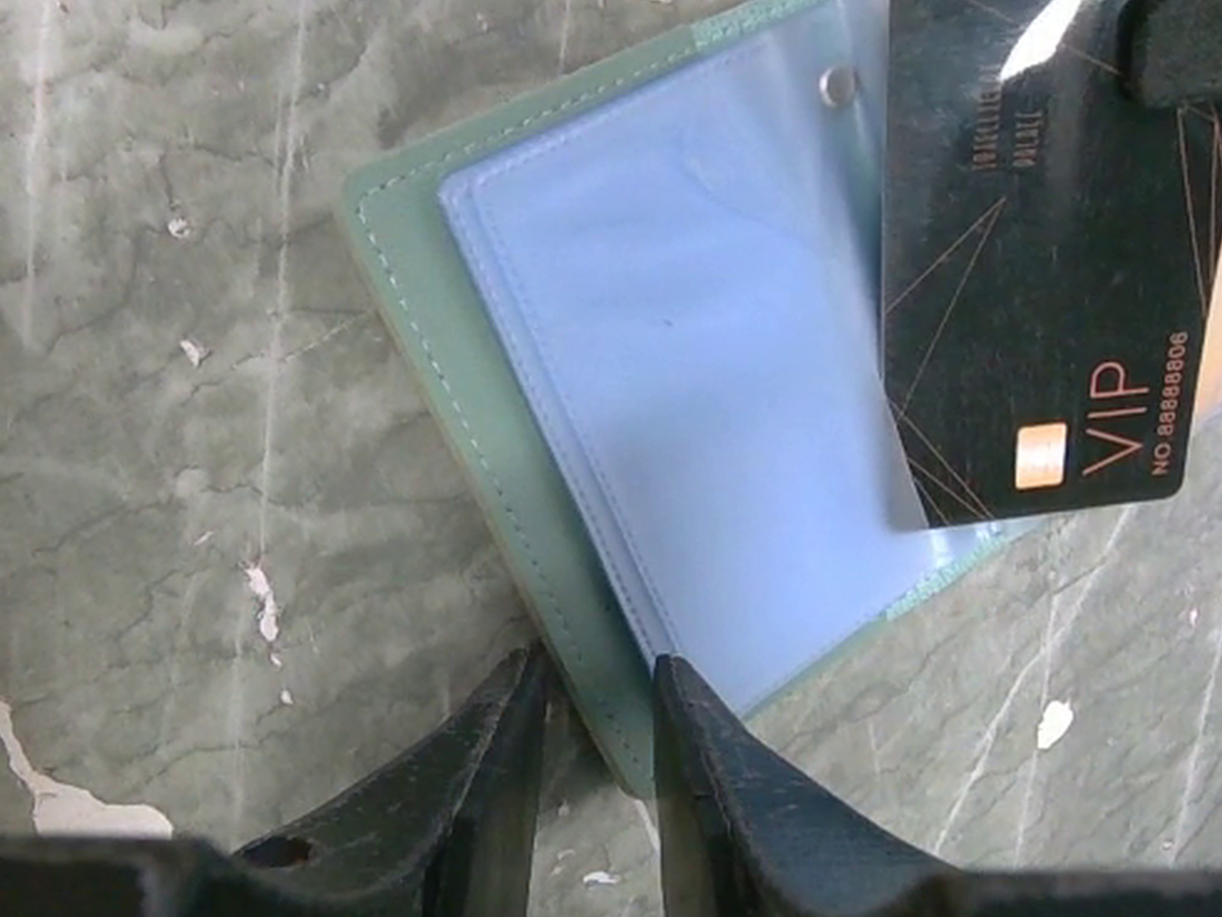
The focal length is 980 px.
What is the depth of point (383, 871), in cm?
6.9
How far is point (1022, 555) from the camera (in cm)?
18.9
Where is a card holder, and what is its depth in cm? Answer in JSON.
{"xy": [671, 252], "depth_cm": 14.1}
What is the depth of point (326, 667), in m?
0.14
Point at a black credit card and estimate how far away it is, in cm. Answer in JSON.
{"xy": [1051, 205], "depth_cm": 14.6}
